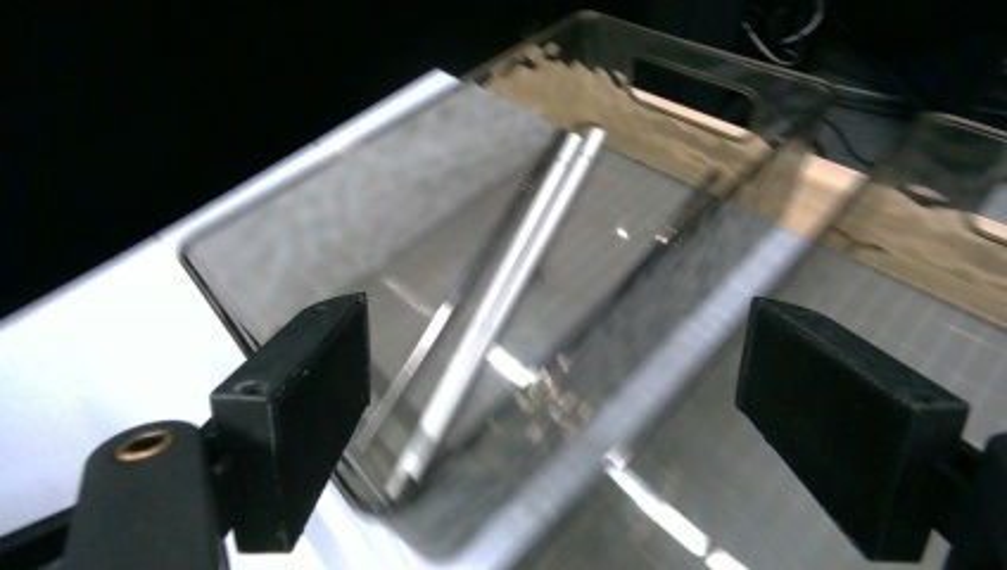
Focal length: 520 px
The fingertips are 0.124 meters off the table.
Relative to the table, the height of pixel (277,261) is 0.042 meters.
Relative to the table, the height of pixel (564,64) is 0.046 meters.
